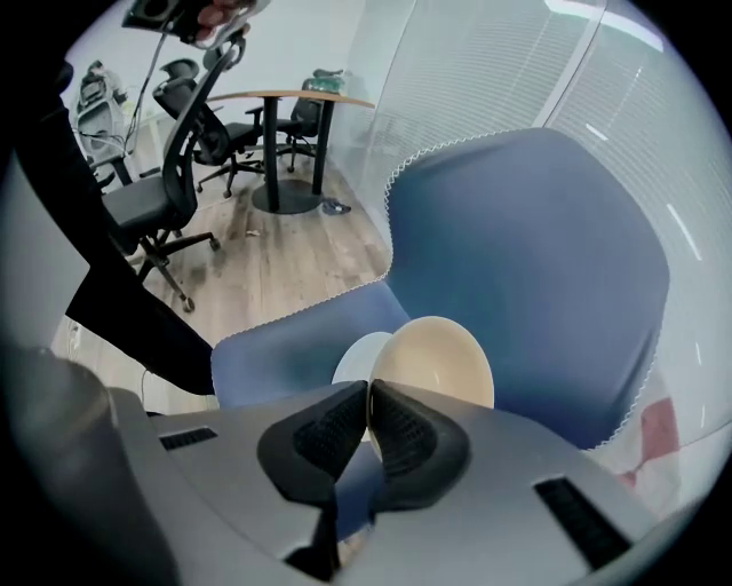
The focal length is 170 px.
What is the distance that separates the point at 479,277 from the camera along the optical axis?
8.77 inches

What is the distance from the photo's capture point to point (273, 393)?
0.231 m

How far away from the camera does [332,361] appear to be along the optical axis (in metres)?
0.284

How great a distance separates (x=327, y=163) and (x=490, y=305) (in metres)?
2.272

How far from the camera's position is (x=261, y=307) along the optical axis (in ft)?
2.418

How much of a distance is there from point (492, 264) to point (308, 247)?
987 millimetres

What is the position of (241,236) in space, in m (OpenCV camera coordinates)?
(-0.785, -0.362, 0.892)

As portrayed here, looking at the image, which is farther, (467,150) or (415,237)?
(415,237)

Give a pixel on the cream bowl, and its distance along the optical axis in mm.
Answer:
(440, 355), 145 mm

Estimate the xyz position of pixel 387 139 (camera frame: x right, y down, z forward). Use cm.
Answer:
(11.2, -103.8, 92.0)

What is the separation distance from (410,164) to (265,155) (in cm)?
110.6

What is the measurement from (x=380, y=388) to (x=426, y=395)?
0.028m

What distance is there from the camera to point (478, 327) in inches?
9.58

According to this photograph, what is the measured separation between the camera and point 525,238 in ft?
0.540

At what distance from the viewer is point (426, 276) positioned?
0.296m

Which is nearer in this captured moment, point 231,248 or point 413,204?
point 413,204

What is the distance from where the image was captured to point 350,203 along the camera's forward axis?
1.374 metres

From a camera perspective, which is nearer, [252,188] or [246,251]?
[246,251]
